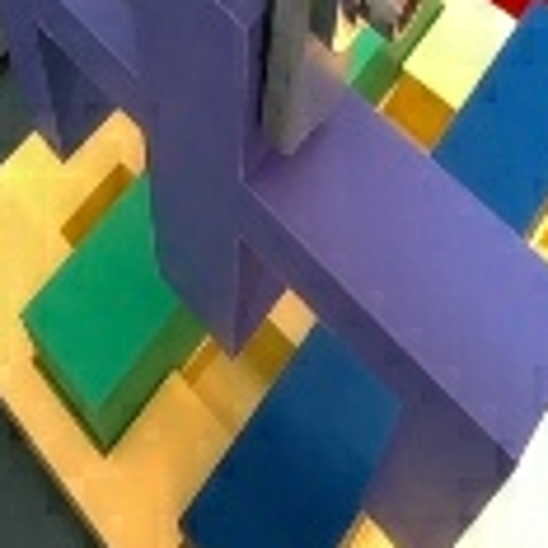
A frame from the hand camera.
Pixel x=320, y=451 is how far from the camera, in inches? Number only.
8.7
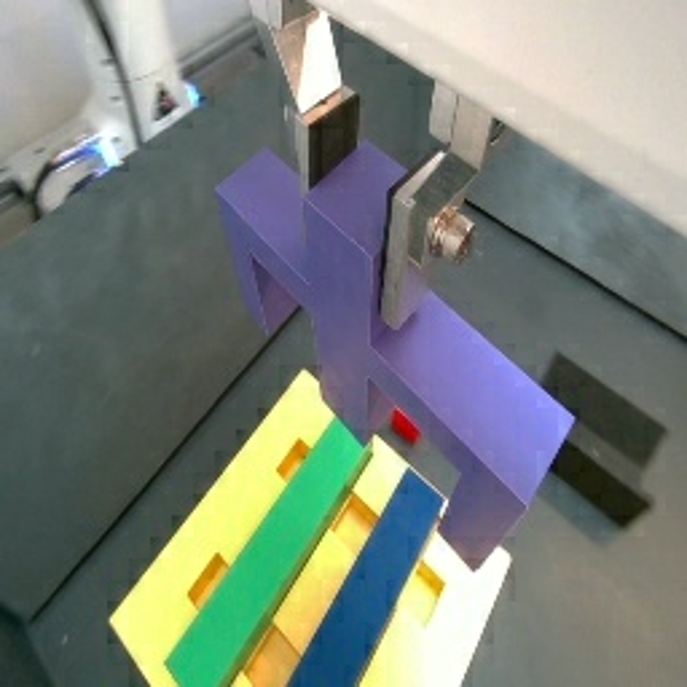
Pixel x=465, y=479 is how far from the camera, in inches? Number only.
5.8
